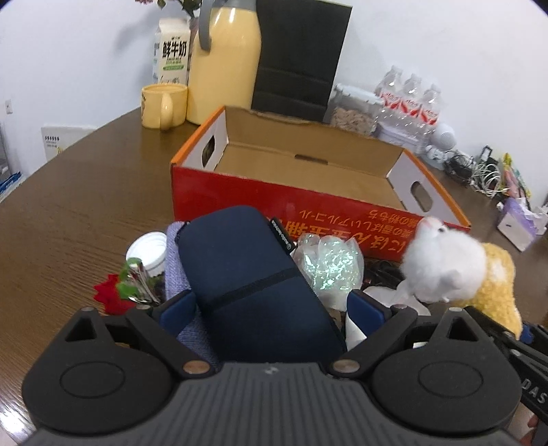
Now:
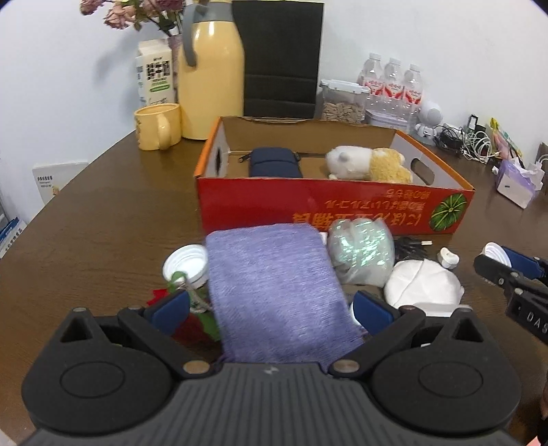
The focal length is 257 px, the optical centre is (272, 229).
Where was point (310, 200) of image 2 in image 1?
[289, 206]
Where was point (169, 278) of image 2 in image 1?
[127, 261]
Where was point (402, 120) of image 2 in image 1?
[413, 139]
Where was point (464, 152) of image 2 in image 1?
[472, 182]
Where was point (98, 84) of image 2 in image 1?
[117, 54]
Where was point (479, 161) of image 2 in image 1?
[485, 194]
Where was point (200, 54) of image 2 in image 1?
[216, 39]
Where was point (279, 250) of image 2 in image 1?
hidden
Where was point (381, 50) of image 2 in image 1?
[403, 64]
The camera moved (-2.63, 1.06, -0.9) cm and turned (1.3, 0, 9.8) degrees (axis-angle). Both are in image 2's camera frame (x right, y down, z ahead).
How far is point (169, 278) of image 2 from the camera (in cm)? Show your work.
In image 1: (127, 261)
Lens distortion: too large to triangulate
Estimated depth ≈ 19.1 cm
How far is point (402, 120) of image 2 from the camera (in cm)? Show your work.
In image 1: (413, 139)
Lens distortion: too large to triangulate
Estimated depth ≈ 55.2 cm
